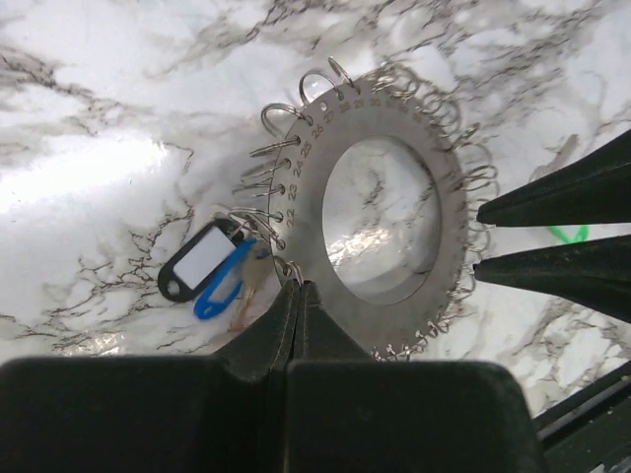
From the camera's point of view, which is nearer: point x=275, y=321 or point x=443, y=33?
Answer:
Point x=275, y=321.
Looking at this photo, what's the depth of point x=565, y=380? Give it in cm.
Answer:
29.8 cm.
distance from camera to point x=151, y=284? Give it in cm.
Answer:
18.4 cm.
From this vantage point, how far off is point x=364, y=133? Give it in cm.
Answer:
20.0 cm.
